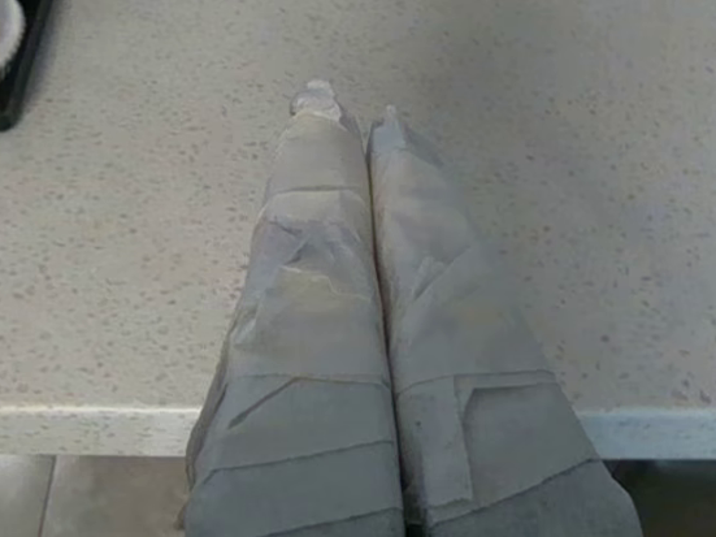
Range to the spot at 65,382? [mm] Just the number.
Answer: 276
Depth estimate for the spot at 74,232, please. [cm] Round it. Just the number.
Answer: 31
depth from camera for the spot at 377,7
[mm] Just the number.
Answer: 404
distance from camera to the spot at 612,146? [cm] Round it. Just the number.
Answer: 36
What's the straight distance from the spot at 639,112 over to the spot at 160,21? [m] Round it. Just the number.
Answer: 0.22
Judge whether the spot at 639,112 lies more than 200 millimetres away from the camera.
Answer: Yes.
